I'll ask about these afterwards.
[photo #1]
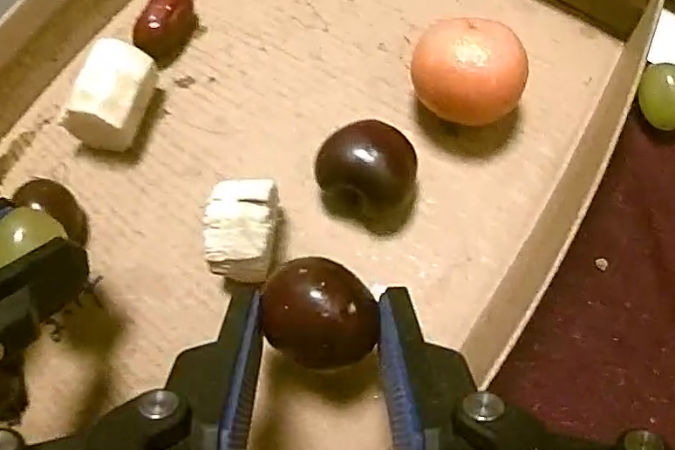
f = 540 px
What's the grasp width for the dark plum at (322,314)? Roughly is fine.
About 3 cm.
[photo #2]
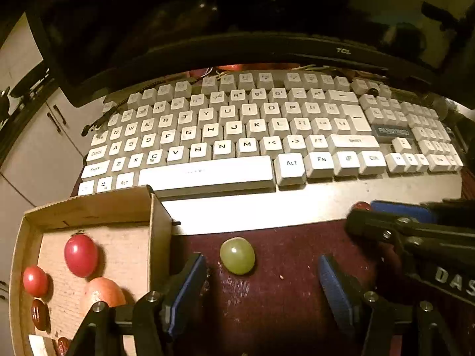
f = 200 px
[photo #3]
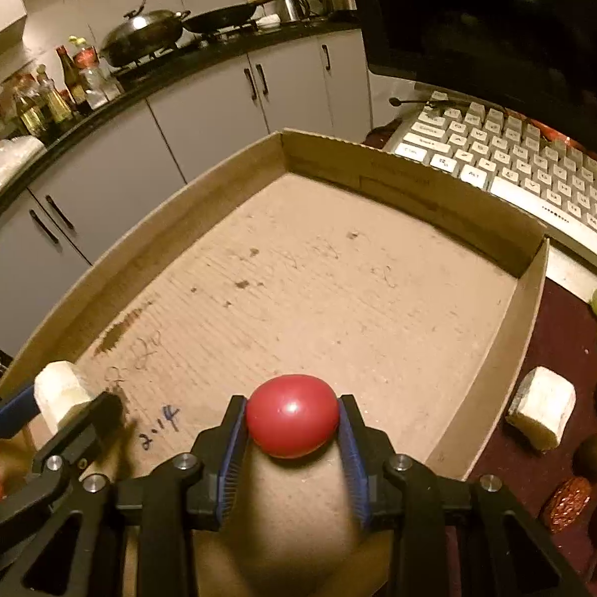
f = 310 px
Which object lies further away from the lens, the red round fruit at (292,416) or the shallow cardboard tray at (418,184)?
The shallow cardboard tray sits farther back.
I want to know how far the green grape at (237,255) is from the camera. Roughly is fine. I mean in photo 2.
12 cm, roughly.
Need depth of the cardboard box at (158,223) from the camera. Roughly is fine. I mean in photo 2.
11 cm from the camera.
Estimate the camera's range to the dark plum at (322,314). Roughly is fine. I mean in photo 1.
Roughly 11 cm from the viewpoint.
